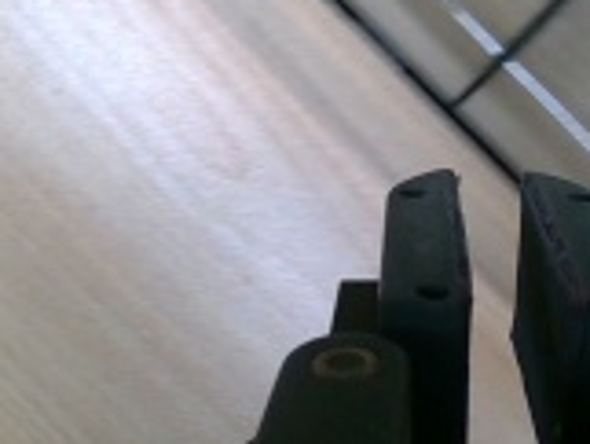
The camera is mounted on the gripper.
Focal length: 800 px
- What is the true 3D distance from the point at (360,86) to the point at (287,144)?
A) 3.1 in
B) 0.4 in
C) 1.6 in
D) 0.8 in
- D
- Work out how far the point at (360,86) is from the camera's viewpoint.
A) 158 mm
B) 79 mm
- A
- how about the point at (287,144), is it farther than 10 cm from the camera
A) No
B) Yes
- B
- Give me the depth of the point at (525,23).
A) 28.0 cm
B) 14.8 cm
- B
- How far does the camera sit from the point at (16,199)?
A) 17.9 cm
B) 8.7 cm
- A
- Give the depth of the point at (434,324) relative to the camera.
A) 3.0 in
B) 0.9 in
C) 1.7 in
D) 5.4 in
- A
